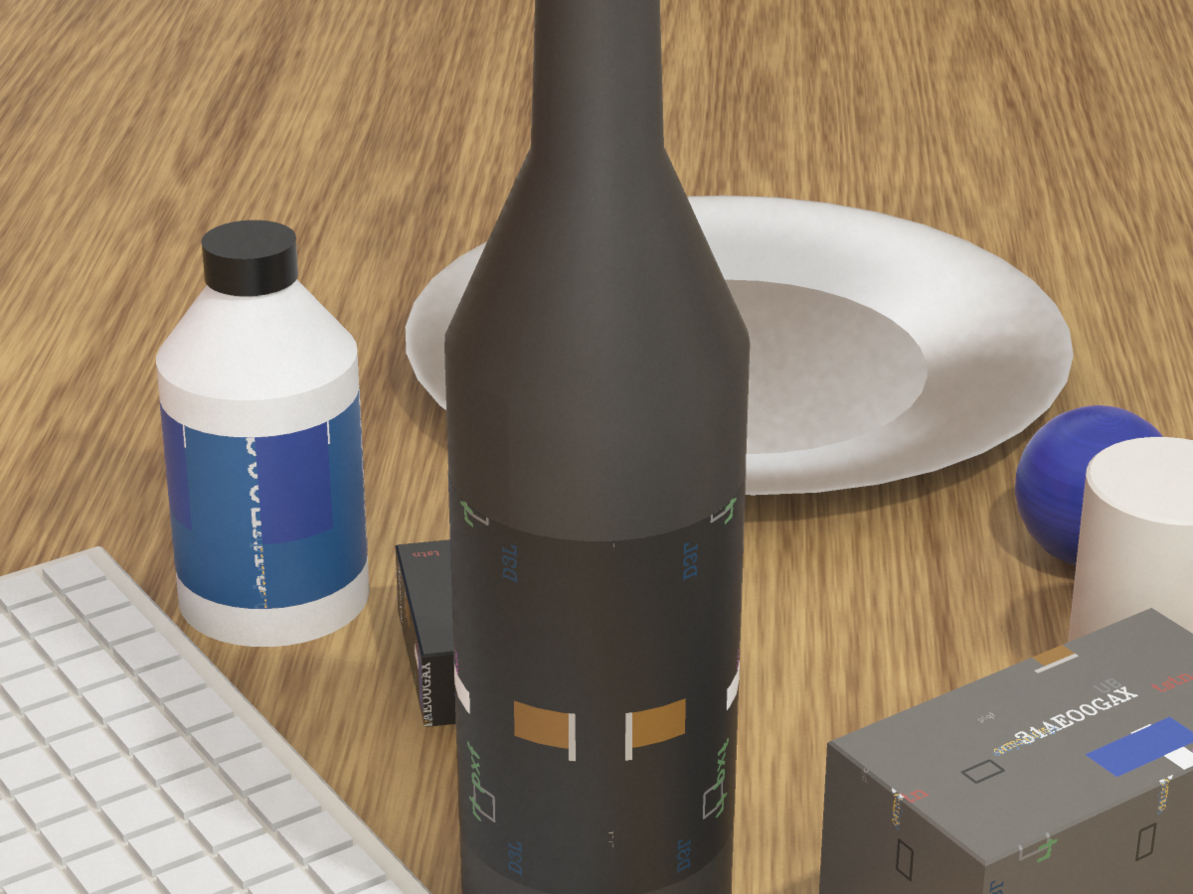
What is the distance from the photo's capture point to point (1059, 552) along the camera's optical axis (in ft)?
2.88

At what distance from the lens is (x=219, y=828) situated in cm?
73.7

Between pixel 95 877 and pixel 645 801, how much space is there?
0.17 meters

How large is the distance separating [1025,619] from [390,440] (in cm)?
25.6

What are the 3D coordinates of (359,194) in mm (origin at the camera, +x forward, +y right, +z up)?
(1179, -109, 117)

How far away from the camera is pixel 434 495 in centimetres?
93.8

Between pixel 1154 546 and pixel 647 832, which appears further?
pixel 1154 546

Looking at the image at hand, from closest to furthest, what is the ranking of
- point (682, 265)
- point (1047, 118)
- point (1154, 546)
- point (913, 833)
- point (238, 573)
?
point (682, 265) < point (913, 833) < point (1154, 546) < point (238, 573) < point (1047, 118)

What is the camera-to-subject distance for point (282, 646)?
850 mm

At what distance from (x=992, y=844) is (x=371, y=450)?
1.293ft

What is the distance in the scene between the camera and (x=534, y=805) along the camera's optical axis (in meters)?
0.66

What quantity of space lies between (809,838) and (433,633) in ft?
0.45

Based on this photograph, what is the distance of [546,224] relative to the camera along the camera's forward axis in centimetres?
60.2

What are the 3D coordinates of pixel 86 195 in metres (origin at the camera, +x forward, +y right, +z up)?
(1.178, -0.235, 0.116)

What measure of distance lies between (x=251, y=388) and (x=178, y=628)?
3.48 inches

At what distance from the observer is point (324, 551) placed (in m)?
0.84

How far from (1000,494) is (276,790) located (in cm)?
31.7

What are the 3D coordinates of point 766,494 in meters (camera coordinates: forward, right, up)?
(0.901, 0.060, -0.017)

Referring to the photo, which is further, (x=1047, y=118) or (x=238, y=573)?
(x=1047, y=118)

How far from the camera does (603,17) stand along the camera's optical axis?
58.0 centimetres

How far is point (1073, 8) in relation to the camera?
1402mm

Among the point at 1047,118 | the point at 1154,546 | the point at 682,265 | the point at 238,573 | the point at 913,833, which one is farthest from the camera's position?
the point at 1047,118

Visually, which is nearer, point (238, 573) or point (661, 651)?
point (661, 651)
